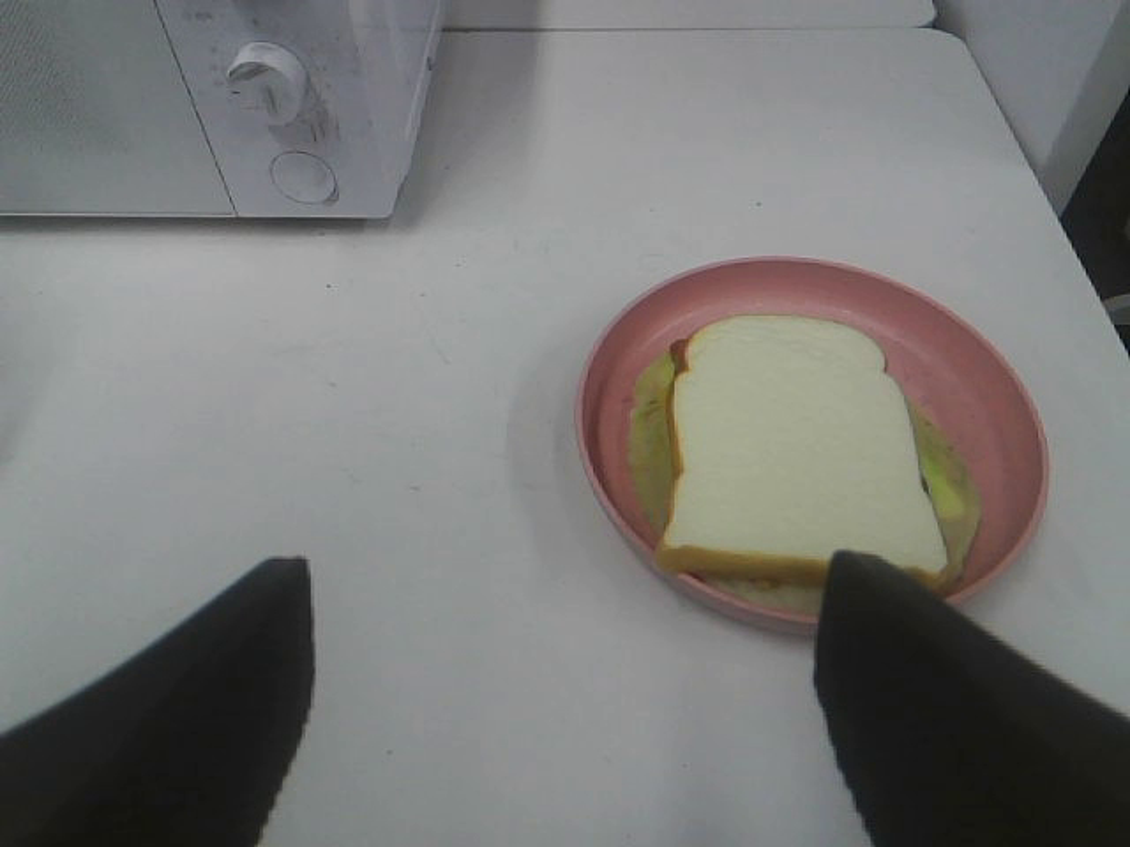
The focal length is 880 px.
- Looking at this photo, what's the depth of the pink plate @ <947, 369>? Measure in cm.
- around 43.5 cm
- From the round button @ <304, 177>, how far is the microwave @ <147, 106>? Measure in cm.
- around 8.4 cm
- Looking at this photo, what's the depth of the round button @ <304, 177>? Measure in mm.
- around 500 mm
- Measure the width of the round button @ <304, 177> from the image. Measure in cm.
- around 3.5 cm
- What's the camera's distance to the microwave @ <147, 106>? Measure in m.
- around 0.468 m
